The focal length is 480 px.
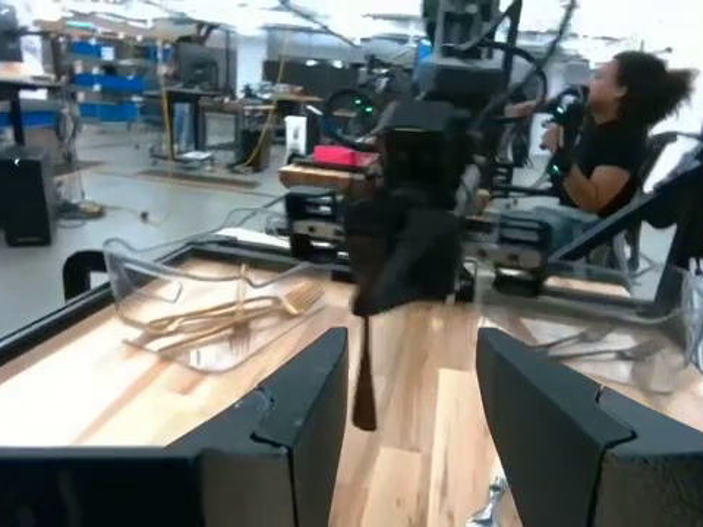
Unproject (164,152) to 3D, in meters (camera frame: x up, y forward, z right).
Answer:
(1.231, 5.388, -2.072)

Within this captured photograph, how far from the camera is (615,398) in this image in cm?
6.9

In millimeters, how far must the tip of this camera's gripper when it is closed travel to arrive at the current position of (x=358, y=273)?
171

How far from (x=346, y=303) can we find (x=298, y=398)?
23.58 inches

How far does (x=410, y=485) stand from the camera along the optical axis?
0.356m

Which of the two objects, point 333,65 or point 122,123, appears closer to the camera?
point 333,65

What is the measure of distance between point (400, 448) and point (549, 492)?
34.5 cm

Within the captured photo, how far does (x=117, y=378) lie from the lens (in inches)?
18.06

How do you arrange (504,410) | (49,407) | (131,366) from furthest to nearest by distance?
(131,366) → (49,407) → (504,410)

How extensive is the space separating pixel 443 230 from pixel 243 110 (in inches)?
206.87

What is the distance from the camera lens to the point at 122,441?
38.1cm

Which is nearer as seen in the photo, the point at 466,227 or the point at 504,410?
the point at 504,410

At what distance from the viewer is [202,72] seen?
198.37 inches

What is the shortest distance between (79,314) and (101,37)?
5456mm

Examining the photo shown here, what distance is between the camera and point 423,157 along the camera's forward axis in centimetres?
30.5

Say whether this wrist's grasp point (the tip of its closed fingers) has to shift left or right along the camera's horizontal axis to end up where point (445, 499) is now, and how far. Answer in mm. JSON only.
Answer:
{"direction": "right", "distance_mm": 54}

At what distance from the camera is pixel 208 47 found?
4962mm

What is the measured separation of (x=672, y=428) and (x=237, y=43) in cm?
549.3

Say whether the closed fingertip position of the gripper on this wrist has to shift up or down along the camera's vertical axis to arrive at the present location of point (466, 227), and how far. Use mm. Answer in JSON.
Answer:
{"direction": "up", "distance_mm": 44}

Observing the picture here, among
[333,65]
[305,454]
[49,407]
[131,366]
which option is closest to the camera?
[305,454]

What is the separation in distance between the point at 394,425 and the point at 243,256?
431mm

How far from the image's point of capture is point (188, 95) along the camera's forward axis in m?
5.185

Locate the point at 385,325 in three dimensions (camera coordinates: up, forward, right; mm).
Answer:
(-80, 610, 45)

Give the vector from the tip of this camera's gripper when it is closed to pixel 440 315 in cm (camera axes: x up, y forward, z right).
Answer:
(-5.2, 54.5, 10.8)

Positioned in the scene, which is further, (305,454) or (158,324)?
(158,324)

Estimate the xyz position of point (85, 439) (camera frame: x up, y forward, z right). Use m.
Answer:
(-0.138, 0.378, -0.208)

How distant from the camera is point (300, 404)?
69 millimetres
